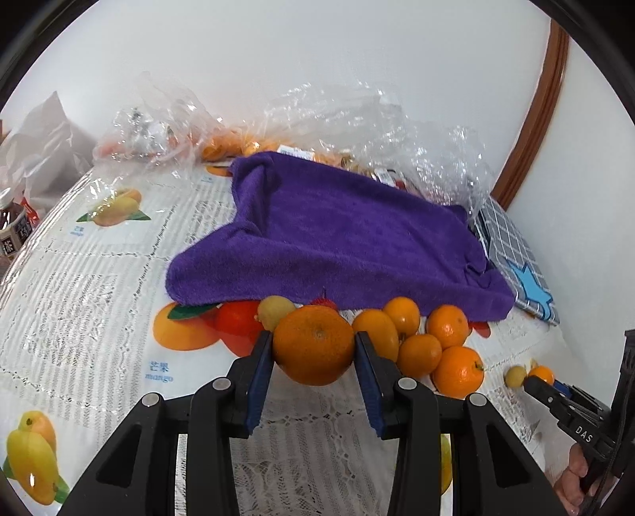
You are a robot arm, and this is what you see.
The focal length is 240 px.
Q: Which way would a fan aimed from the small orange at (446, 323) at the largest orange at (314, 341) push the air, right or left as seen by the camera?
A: left
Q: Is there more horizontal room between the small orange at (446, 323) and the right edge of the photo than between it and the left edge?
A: no
